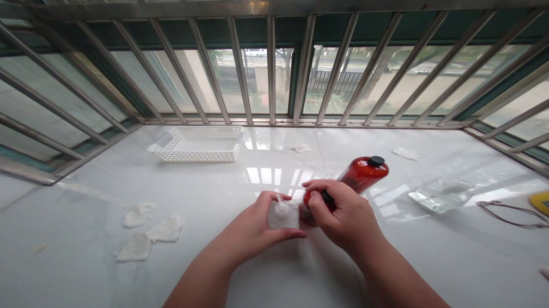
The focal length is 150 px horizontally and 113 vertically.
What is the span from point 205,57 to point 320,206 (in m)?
0.59

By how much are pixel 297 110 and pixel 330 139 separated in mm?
236

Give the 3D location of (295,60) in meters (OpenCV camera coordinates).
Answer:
(0.068, -0.408, 0.487)

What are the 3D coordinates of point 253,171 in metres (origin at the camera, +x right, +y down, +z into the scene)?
(-0.201, 0.217, 1.377)

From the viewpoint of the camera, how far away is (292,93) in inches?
23.22

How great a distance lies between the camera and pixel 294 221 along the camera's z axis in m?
0.28

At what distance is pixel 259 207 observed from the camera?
0.806ft

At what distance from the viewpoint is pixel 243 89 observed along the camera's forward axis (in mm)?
510

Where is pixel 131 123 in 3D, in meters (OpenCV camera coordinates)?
(-0.650, -0.184, 0.653)

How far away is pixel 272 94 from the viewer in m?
0.52

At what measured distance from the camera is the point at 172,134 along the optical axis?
1.688 ft

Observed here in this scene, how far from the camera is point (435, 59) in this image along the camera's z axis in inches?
265.02

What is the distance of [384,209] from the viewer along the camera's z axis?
132.8 centimetres

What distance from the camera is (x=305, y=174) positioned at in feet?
3.13
